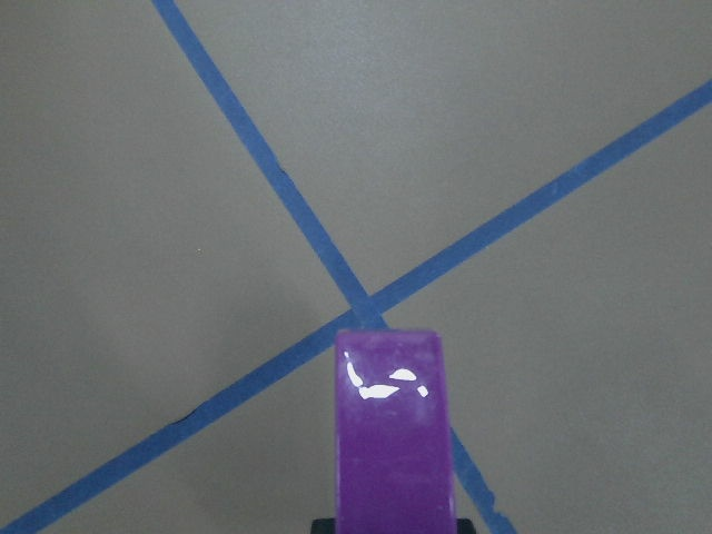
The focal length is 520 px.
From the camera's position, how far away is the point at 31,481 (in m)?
0.232

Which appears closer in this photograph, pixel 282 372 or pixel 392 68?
pixel 282 372

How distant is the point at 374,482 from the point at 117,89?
0.231 meters

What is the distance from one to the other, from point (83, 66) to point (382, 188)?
0.167m

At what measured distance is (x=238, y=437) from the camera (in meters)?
0.233

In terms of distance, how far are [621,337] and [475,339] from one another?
0.067m

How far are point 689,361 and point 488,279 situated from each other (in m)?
0.097

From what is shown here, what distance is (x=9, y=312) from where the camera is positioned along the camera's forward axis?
24.5 cm

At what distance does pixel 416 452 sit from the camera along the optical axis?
0.140m

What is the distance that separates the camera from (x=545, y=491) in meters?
0.226

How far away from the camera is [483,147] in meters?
0.254

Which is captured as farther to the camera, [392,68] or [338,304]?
[392,68]

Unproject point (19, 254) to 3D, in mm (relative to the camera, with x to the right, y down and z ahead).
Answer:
(-163, -8, 249)

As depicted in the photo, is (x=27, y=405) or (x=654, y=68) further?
(x=654, y=68)

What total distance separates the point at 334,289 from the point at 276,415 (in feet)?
0.206

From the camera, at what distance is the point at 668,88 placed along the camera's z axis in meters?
0.257

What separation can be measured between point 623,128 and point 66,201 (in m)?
0.276

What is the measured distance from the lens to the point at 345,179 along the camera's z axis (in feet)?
0.828

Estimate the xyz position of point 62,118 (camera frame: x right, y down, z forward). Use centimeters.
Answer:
(-14.8, -7.7, 26.1)

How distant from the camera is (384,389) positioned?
0.146 meters

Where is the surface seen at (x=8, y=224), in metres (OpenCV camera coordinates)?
(-0.170, -0.022, 0.252)
